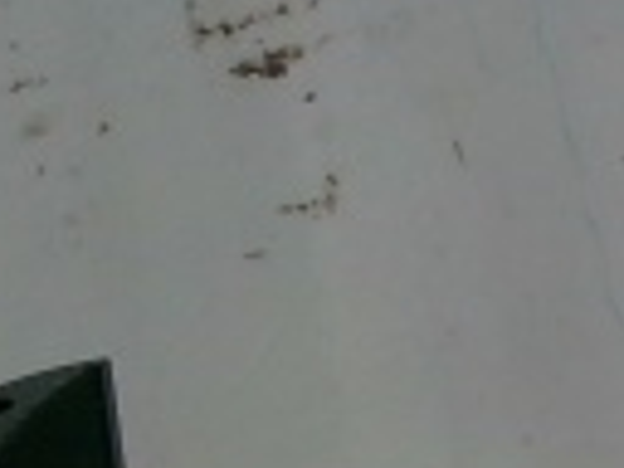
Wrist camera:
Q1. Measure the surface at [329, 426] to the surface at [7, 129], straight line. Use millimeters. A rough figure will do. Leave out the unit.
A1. 99

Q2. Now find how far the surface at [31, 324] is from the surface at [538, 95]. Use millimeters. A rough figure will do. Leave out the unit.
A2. 125

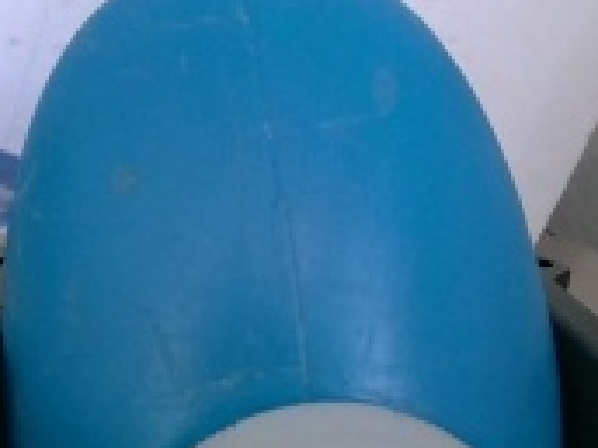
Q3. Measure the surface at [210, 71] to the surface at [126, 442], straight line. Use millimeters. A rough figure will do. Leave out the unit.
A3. 42

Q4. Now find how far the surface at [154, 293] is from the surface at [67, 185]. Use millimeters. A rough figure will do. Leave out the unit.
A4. 17

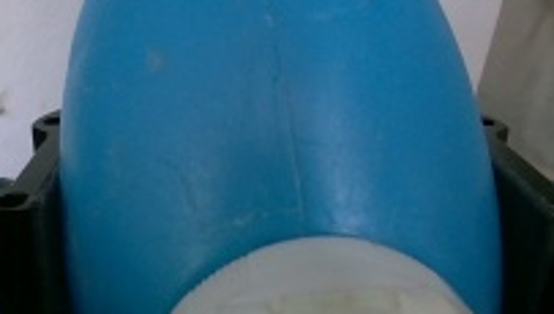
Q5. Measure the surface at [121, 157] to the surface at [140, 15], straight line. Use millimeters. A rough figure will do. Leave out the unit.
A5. 21

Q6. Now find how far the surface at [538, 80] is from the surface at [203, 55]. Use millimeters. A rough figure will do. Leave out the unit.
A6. 442

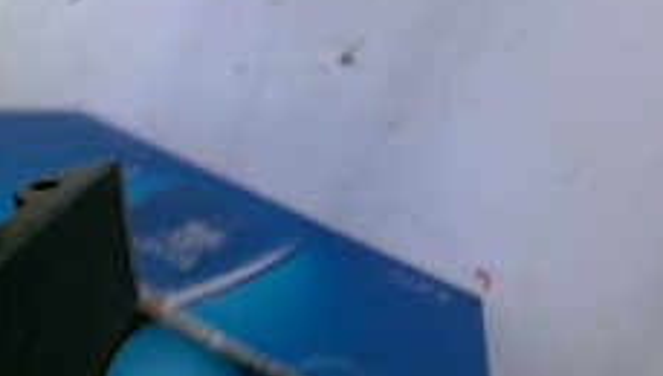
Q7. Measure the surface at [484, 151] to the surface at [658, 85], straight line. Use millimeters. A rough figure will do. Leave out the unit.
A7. 92

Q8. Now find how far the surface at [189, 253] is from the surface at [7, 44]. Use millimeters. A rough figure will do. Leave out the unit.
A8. 217

